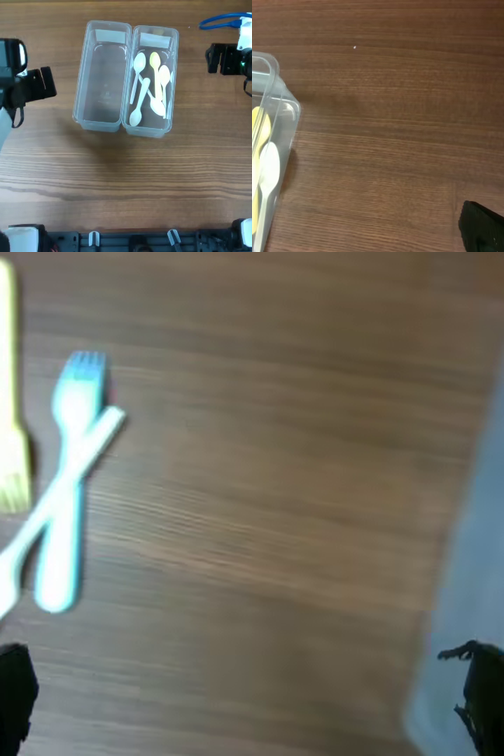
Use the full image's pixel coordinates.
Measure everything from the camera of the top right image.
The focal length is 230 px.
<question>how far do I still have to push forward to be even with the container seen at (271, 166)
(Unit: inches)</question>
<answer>6.3 inches.</answer>
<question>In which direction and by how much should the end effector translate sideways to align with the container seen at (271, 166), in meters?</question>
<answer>Left by 0.094 meters.</answer>
